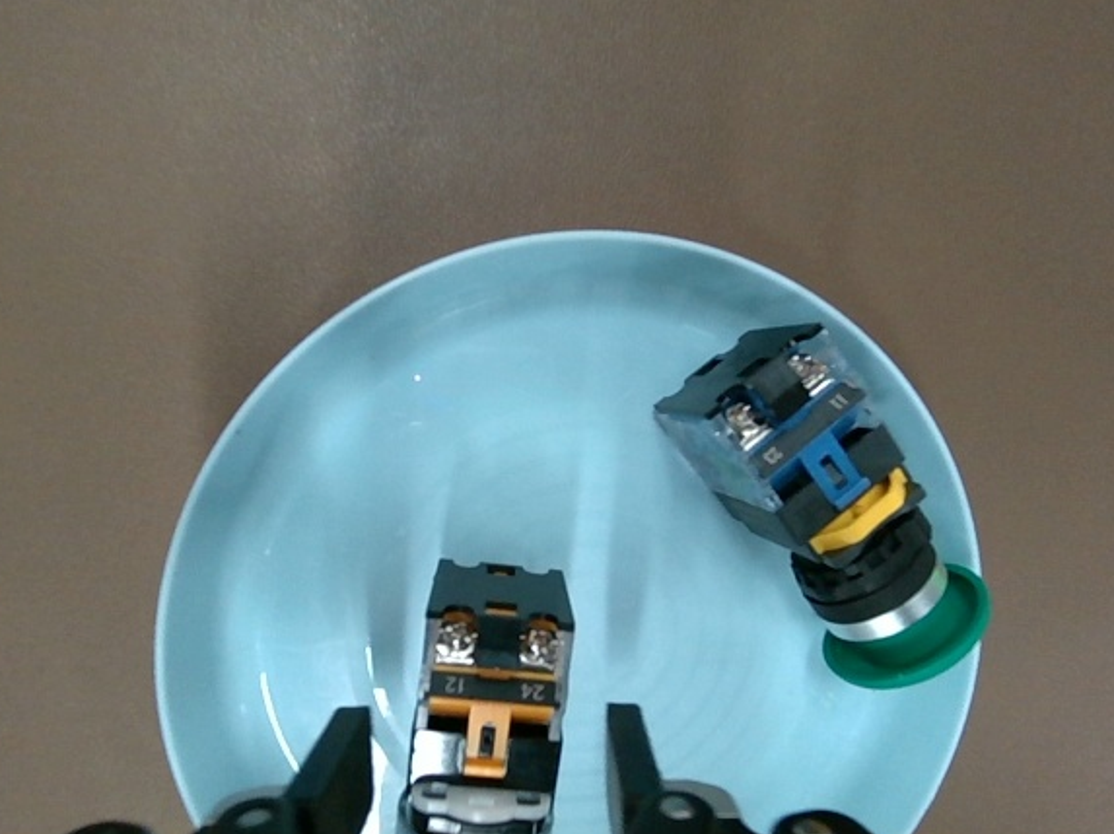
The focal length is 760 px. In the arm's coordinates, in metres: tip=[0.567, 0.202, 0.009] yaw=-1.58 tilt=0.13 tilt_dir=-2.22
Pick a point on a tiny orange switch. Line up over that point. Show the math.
Tiny orange switch: at (490, 714)
Spot straight below the gripper: (489, 744)
Gap right in the picture ≈ 0.000 m
Gap up in the picture ≈ 0.019 m
Picture right, in the arm's axes = (cos(yaw), sin(yaw)) = (cos(-1.58), sin(-1.58)) = (-0.009, -1.000)
Picture up, in the arm's axes = (-sin(yaw), cos(yaw)) = (1.000, -0.009)
Move = gap right × picture right + gap up × picture up = 0.000 × (-0.009, -1.000) + 0.019 × (1.000, -0.009) = (0.019, 0.000) m
Target = tip + move = (0.567, 0.202) + (0.019, 0.000) = (0.586, 0.202) m
Distance to move = √(0.019² + 0.000²) = 0.019 m
Lined up before moving (within 0.02 m)? 0.019 < 0.02, so yes
